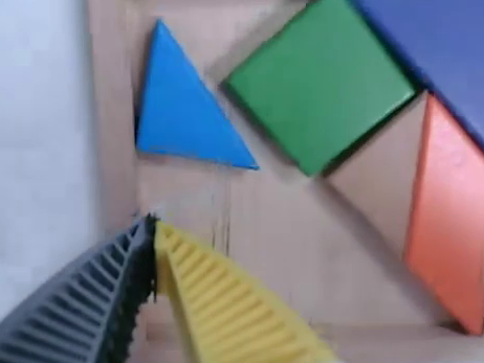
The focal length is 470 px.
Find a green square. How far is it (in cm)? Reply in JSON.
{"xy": [320, 77], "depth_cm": 12.1}
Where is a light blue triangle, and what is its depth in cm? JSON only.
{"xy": [180, 109], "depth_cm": 12.5}
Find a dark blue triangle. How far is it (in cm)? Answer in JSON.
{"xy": [455, 44], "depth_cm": 11.9}
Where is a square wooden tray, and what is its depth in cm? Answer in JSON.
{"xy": [108, 87], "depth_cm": 12.7}
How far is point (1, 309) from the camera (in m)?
0.150
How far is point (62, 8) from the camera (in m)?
0.127
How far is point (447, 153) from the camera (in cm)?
12.5
